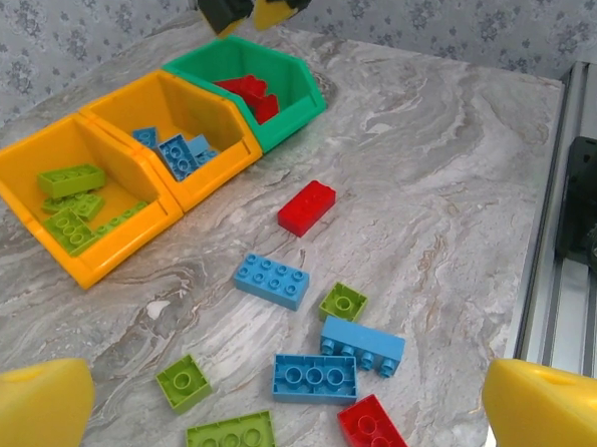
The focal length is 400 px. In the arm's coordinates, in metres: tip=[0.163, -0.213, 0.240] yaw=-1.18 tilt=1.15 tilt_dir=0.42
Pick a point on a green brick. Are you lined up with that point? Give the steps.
Green brick: pixel (237, 441)
Going straight down, the gripper lands: below the image
Gap right in the image ≈ -0.050 m
Gap up in the image ≈ 0.037 m
Image right, in the arm's axes = (cos(yaw), sin(yaw)) = (cos(-1.18), sin(-1.18)) = (0.381, -0.925)
Image up, in the arm's axes = (-sin(yaw), cos(yaw)) = (0.925, 0.381)
Move = gap right × image right + gap up × image up = -0.050 × (0.381, -0.925) + 0.037 × (0.925, 0.381) = (0.015, 0.060) m
New position = tip + move = (0.163, -0.213) + (0.015, 0.060) = (0.178, -0.153) m
Distance to move = √(0.015² + 0.060²) = 0.062 m
Lined up (within 0.02 m)? 0.062 ≥ 0.02, so no
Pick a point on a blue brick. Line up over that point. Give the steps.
Blue brick: pixel (312, 379)
Going straight down, the gripper lands: below the image
Gap right in the image ≈ 0.007 m
Gap up in the image ≈ 0.080 m
Image right, in the arm's axes = (cos(yaw), sin(yaw)) = (cos(-1.18), sin(-1.18)) = (0.381, -0.925)
Image up, in the arm's axes = (-sin(yaw), cos(yaw)) = (0.925, 0.381)
Move = gap right × image right + gap up × image up = 0.007 × (0.381, -0.925) + 0.080 × (0.925, 0.381) = (0.077, 0.024) m
New position = tip + move = (0.163, -0.213) + (0.077, 0.024) = (0.240, -0.189) m
Distance to move = √(0.077² + 0.024²) = 0.081 m
Already lined up (within 0.02 m)? 0.081 ≥ 0.02, so no
